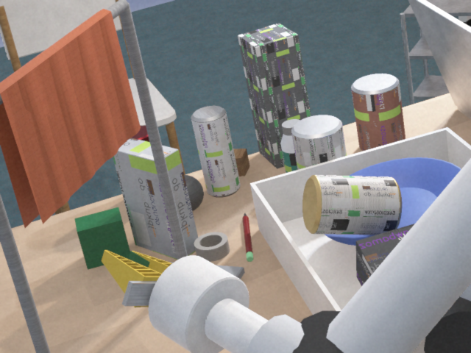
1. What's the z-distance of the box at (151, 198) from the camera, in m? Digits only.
1.42
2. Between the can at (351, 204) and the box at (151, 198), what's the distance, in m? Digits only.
0.30
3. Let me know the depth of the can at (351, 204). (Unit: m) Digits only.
1.27
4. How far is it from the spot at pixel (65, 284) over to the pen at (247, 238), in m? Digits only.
0.26
